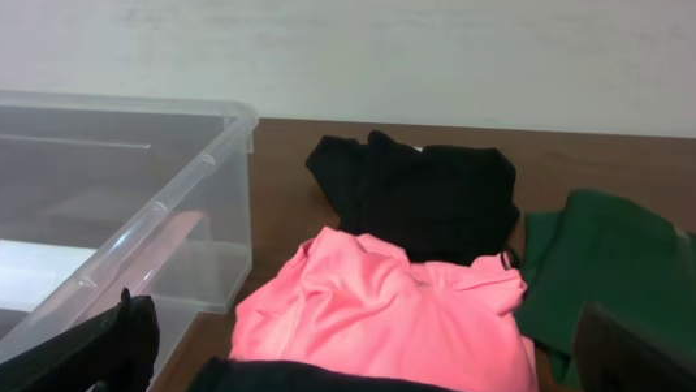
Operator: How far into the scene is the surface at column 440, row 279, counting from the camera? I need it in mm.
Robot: 305 millimeters
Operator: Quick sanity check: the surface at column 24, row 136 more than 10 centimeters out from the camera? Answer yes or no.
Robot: Yes
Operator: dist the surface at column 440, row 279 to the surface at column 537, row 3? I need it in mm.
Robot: 399 millimeters
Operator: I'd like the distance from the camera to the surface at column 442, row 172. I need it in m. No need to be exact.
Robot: 0.41 meters
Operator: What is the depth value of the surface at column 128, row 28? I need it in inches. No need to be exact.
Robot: 24 inches
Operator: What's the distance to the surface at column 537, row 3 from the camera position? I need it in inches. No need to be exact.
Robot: 20 inches
